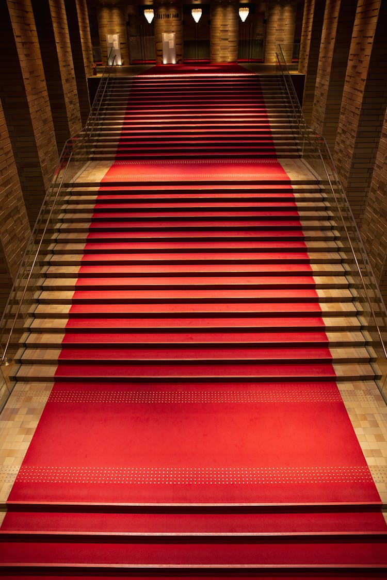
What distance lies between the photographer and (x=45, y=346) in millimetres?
6367

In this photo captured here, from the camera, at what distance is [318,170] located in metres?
8.77

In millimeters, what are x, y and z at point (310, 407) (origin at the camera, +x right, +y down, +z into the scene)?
(1574, 1577, 5484)

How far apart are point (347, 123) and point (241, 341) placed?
539 centimetres

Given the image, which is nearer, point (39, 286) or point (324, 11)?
point (39, 286)

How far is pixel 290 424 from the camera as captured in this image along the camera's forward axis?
5250mm

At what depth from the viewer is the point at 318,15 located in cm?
1230

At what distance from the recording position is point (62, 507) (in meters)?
4.46

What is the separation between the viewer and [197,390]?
19.0 feet

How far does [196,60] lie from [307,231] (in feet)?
51.4

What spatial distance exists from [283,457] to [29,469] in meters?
2.99

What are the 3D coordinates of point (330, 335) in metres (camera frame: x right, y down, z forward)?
(2.13, 0.71, 6.36)

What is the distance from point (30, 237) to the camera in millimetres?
6742

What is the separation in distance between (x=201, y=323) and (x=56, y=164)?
584cm

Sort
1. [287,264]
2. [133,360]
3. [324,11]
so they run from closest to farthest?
[133,360] < [287,264] < [324,11]

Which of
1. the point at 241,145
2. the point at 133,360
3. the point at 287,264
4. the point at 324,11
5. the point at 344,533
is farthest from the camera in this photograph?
the point at 324,11

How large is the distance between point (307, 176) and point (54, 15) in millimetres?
7415

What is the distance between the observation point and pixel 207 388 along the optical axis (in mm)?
5816

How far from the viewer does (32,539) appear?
432 centimetres

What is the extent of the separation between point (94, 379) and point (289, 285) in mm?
3483

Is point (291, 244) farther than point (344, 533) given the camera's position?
Yes

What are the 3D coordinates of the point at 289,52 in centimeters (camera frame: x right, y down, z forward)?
(354, -872, 1504)

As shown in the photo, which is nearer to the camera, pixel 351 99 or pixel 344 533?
pixel 344 533
